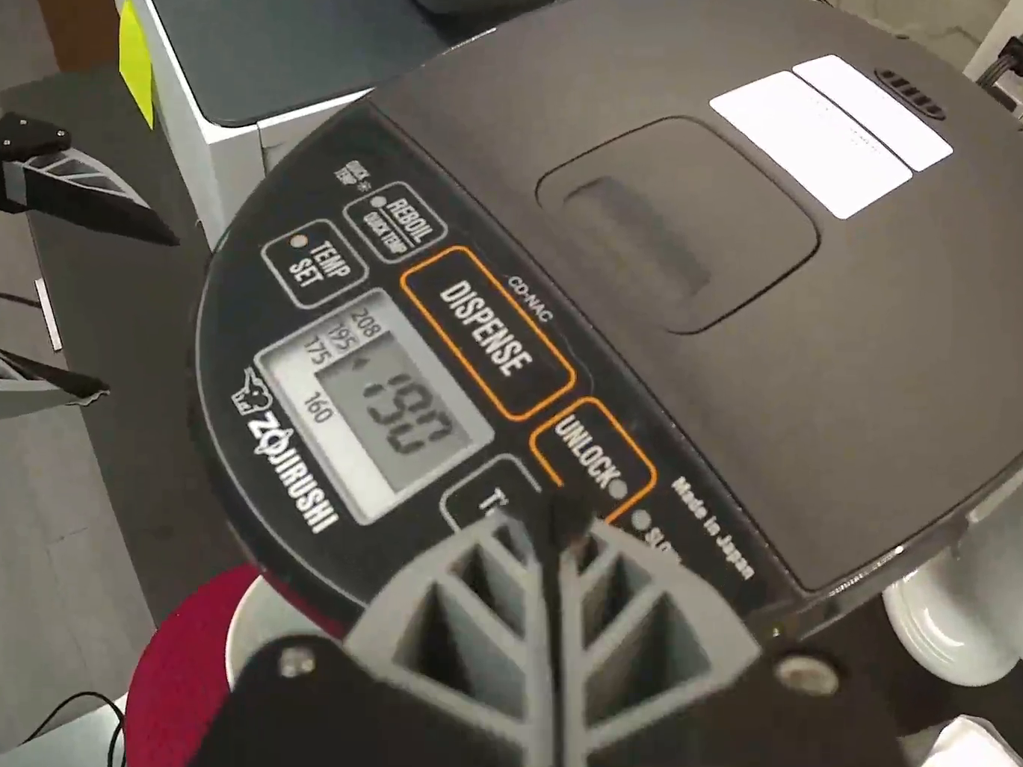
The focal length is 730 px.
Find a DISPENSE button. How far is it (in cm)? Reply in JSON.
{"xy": [488, 331], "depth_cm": 15.7}
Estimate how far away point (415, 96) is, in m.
0.200
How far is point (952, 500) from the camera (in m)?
0.157
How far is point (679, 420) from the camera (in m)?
0.151
